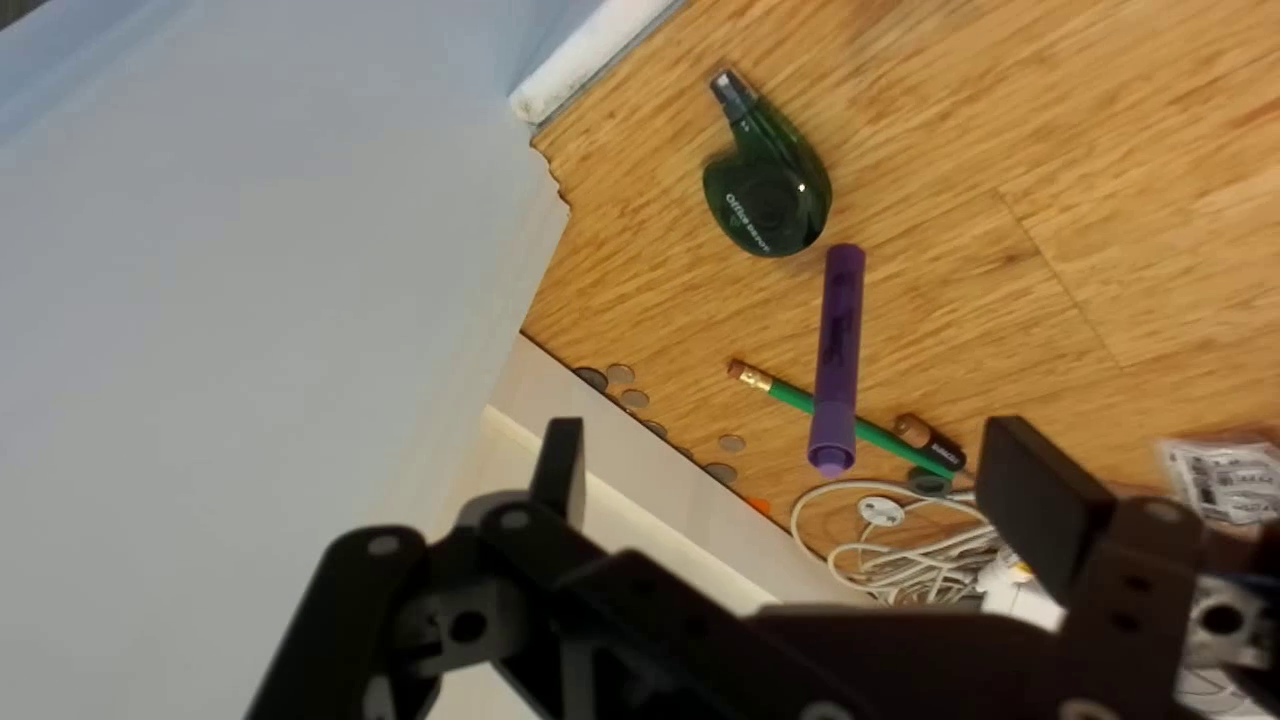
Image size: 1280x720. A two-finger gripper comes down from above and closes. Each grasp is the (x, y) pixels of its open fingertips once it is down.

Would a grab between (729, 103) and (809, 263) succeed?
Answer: No

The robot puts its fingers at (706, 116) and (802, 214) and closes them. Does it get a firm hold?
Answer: No

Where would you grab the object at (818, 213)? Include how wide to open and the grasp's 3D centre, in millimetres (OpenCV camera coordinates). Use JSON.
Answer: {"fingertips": [[693, 205], [813, 120]], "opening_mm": 67, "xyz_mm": [45, -86, 316]}

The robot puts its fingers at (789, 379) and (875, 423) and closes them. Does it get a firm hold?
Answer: Yes

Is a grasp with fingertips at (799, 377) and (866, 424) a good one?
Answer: Yes

